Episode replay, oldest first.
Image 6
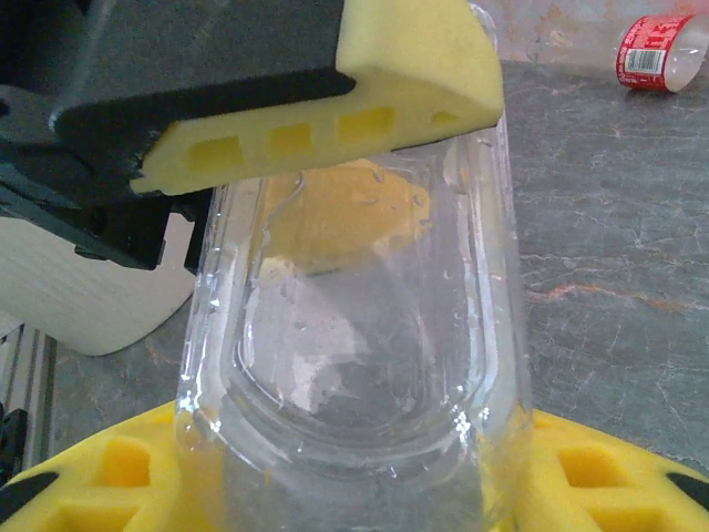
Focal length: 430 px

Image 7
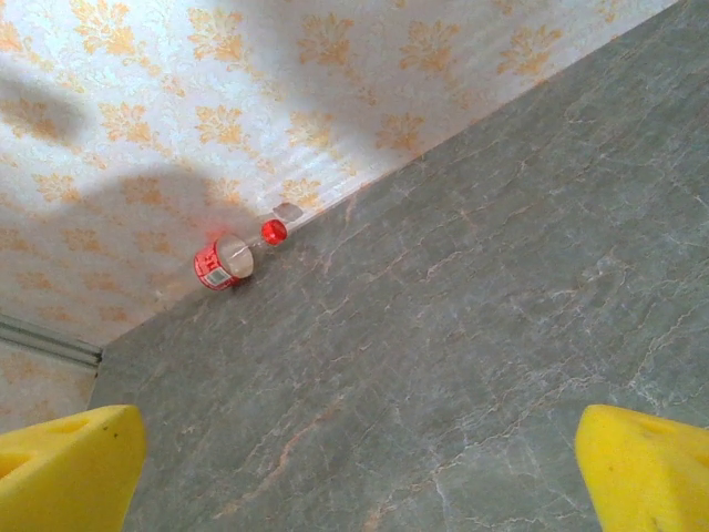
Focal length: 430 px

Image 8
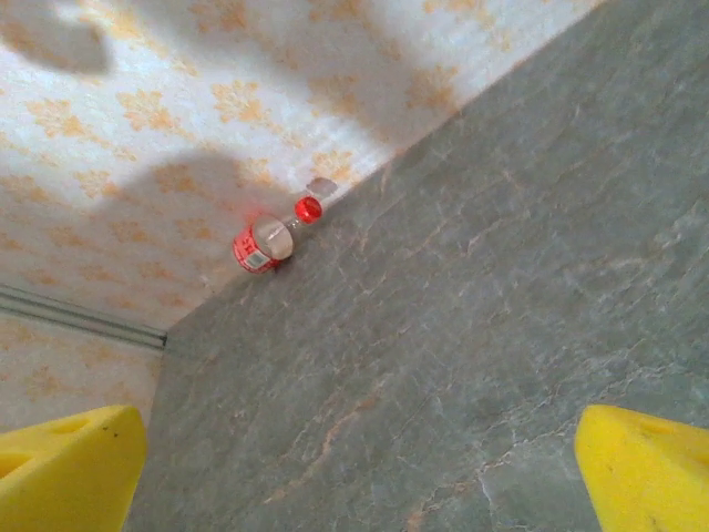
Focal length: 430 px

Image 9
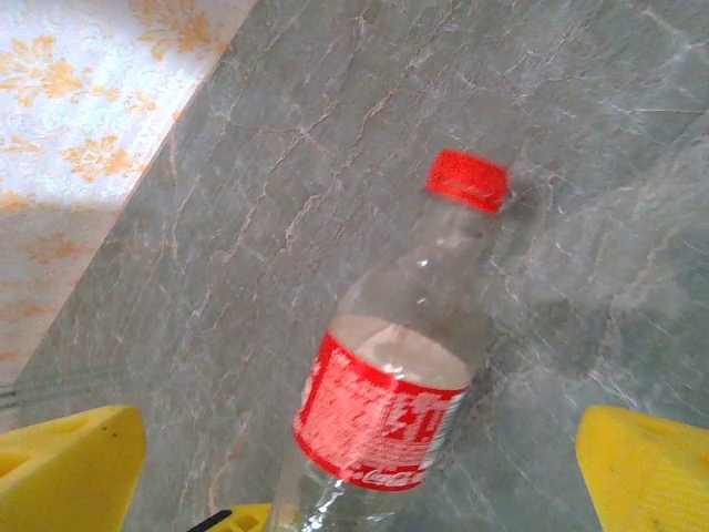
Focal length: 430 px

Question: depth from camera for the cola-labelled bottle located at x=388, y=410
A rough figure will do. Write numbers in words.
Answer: one hundred fifty-three millimetres

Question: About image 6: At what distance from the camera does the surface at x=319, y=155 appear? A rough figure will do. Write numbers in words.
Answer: seventy-four millimetres

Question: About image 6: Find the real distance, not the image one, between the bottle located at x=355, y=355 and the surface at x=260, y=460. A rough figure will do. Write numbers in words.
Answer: twenty-two millimetres

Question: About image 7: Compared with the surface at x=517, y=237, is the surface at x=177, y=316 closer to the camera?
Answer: no

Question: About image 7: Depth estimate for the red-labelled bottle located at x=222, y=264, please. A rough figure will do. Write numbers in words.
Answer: five hundred forty millimetres

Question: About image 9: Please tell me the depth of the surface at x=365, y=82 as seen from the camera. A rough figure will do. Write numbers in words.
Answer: two hundred thirty-four millimetres

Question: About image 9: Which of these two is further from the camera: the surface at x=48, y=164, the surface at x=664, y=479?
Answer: the surface at x=48, y=164

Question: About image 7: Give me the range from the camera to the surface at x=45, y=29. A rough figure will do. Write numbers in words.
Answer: three hundred sixty-seven millimetres

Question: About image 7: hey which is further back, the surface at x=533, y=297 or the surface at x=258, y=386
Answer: the surface at x=258, y=386

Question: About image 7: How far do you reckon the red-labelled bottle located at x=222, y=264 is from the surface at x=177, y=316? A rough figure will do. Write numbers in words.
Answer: one hundred seventy-three millimetres

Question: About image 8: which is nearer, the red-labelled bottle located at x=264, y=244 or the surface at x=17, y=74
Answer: the surface at x=17, y=74

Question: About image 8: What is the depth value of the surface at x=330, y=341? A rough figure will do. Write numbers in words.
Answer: four hundred thirty-seven millimetres

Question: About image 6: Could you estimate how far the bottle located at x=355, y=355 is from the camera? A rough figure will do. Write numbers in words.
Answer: seventy-four millimetres

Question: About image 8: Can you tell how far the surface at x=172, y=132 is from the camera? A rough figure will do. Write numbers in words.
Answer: four hundred fifty-two millimetres

